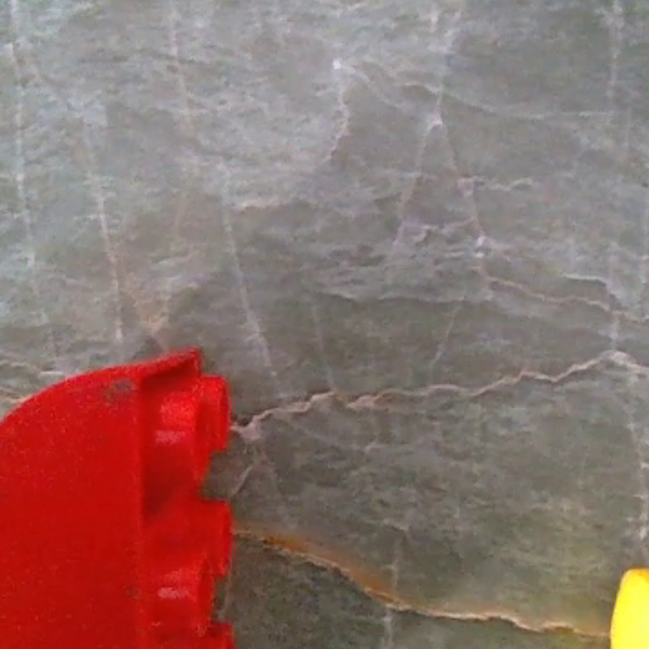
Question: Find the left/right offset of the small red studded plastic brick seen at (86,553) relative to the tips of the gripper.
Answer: 23 mm left or so.

